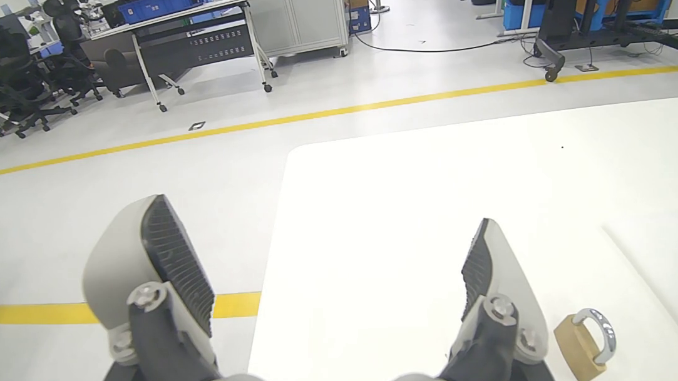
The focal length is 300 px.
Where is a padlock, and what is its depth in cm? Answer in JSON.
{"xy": [577, 346], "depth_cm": 22.3}
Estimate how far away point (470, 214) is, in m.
0.361
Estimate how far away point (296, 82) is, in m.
2.577
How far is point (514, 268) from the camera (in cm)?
9.9
